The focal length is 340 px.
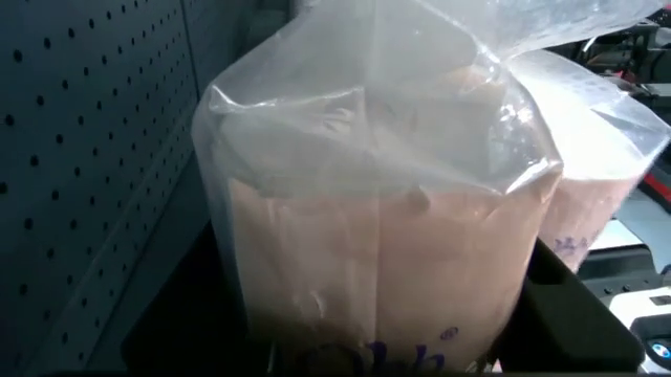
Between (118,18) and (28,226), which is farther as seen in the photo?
(118,18)

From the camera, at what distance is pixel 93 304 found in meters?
0.244

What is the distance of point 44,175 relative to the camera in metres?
0.205

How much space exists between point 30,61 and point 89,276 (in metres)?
0.142

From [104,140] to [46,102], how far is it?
5.8 cm

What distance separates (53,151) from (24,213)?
43 millimetres

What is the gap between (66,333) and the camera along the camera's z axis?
217mm

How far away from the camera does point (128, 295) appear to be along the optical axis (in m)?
0.285

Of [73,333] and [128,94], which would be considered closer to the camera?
[73,333]

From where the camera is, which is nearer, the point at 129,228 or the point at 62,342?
the point at 62,342

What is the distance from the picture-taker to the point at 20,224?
0.616 ft

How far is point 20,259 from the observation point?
18.7cm

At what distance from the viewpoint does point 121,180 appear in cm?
28.6

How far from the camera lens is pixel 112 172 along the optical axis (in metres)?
0.274

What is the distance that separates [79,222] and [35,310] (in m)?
0.061

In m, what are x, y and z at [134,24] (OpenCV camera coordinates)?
(-0.184, -0.157, 0.319)

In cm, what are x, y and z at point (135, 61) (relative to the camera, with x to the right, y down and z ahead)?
(-18.2, -12.3, 31.7)

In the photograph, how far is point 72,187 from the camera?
0.229 m

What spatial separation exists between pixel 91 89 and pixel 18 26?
0.062 meters

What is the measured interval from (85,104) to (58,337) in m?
0.155

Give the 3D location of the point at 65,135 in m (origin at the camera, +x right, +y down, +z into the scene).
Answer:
(-0.174, -0.038, 0.224)
